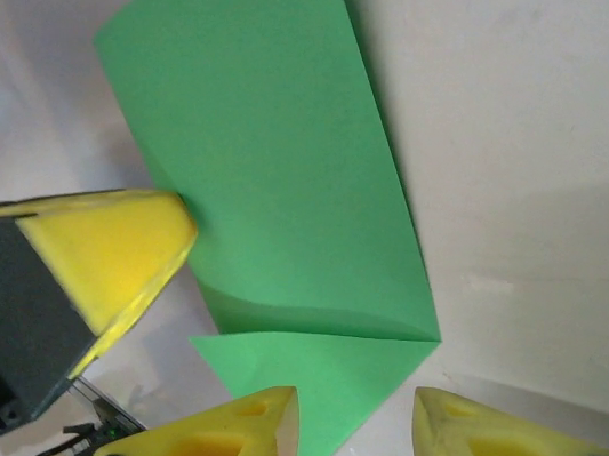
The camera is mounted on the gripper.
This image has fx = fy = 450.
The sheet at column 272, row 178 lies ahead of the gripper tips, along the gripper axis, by 47 mm.
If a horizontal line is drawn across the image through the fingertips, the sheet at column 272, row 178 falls above it.
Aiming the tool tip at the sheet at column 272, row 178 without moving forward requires 23 mm to the left and 34 mm up.
